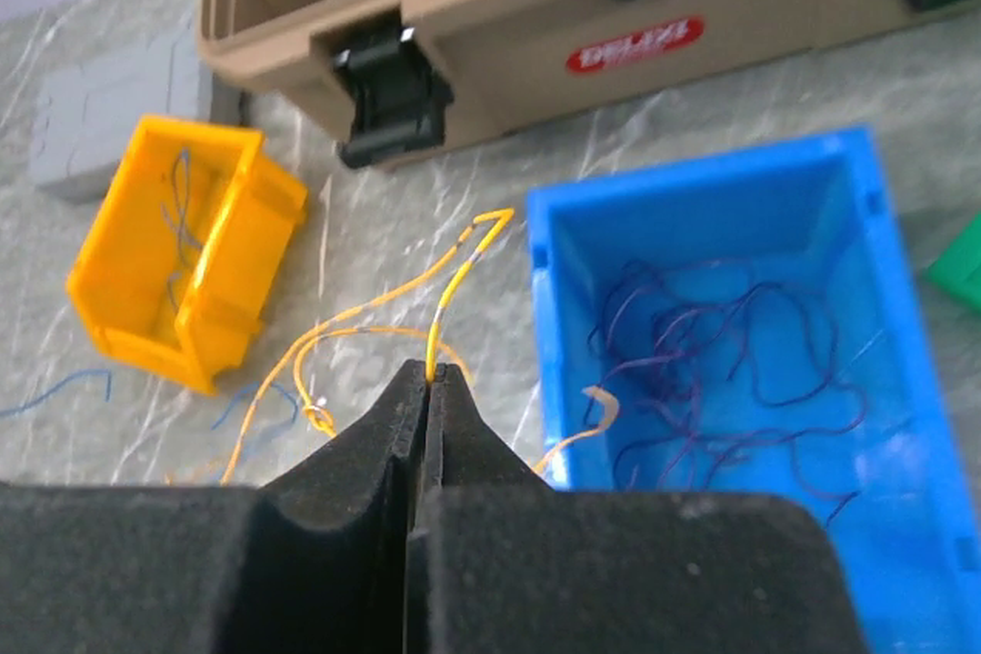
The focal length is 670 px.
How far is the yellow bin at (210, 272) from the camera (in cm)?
48.1
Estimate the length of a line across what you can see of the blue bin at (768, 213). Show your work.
Real span ≈ 14.9 cm
Edge pixels: (551, 468), (938, 393)
Span in the image = sqrt((938 - 551)^2 + (468 - 393)^2) = 394 px
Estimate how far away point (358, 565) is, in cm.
4.8
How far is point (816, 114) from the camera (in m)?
0.404
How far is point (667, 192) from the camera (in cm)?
31.2
